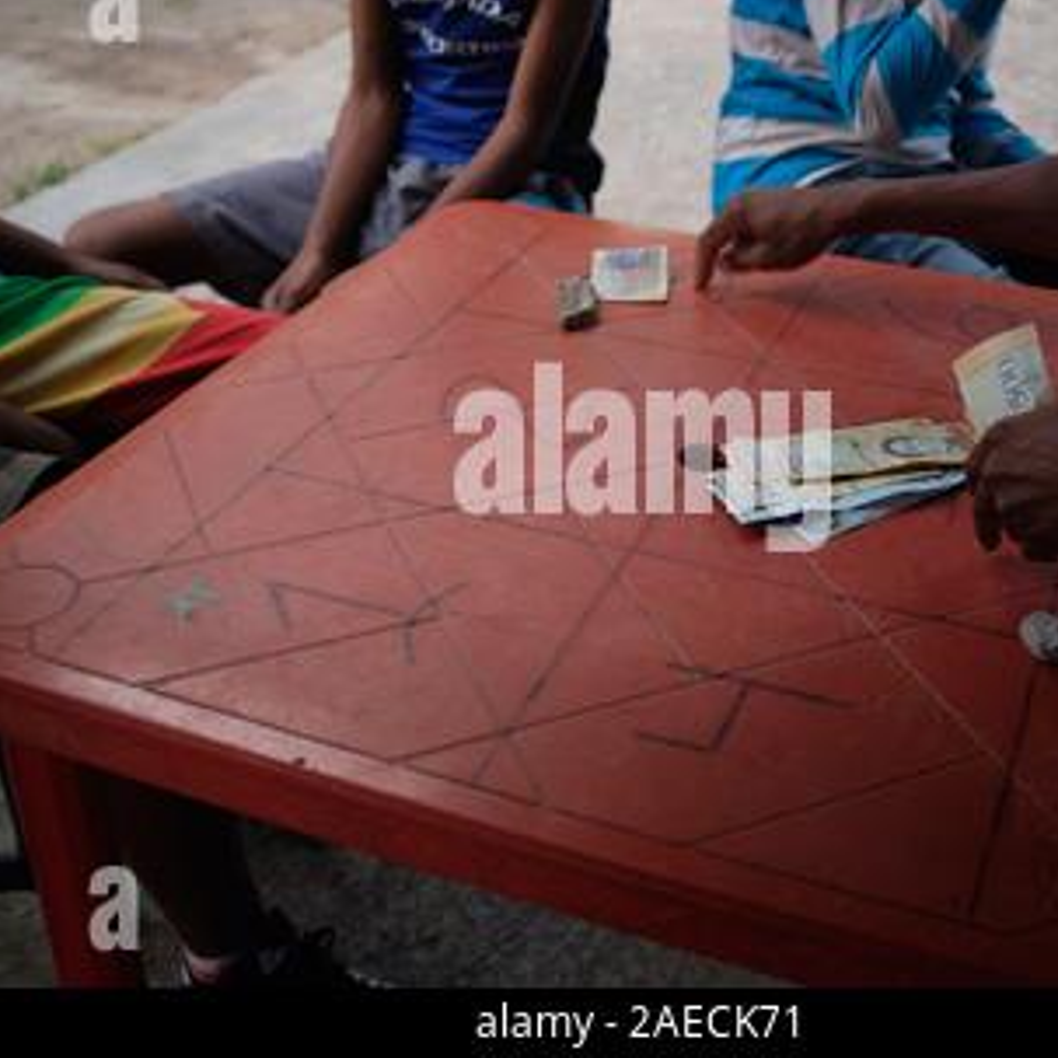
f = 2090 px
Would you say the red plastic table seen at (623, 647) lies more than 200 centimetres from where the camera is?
no

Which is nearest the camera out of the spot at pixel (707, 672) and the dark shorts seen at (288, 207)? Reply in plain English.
The spot at pixel (707, 672), by the look of it.

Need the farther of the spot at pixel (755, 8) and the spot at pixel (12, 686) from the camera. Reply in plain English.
I think the spot at pixel (755, 8).

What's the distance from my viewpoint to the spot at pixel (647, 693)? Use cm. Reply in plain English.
I'd say 96.4 centimetres.

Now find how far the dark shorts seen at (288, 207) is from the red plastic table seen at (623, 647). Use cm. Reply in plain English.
I'd say 83.2 centimetres.

